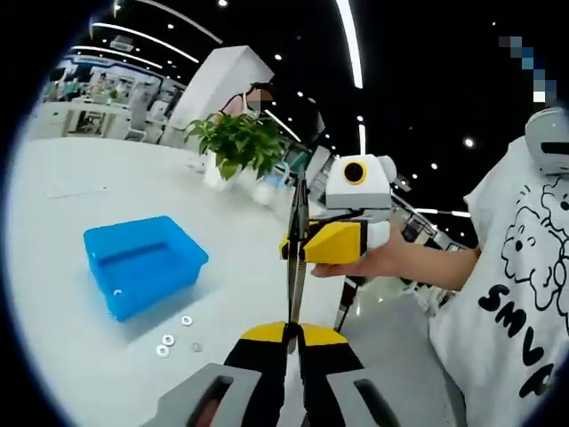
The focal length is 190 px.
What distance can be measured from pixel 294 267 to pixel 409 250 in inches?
7.81

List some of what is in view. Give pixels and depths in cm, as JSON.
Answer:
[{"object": "washers", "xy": [187, 319], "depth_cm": 19.9}]

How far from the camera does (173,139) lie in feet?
6.92

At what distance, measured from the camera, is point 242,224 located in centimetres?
54.4

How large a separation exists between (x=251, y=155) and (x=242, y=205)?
19.1cm

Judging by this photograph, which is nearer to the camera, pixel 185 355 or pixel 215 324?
pixel 185 355

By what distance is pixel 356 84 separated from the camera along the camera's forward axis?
7.409 ft

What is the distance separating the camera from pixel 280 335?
88 mm

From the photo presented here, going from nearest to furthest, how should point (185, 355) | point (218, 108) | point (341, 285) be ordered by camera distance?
1. point (185, 355)
2. point (341, 285)
3. point (218, 108)

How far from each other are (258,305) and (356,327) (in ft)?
0.64

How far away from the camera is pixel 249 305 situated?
0.29m

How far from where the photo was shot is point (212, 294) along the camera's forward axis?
266 mm

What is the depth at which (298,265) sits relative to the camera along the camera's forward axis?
106mm

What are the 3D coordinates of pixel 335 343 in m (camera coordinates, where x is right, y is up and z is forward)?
(0.020, -0.055, 0.079)

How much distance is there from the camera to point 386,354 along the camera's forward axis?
22.6cm

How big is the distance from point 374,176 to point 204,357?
287mm

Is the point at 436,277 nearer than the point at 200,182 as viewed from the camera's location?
Yes

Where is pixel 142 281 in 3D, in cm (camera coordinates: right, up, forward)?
(-21.6, -7.1, 19.3)
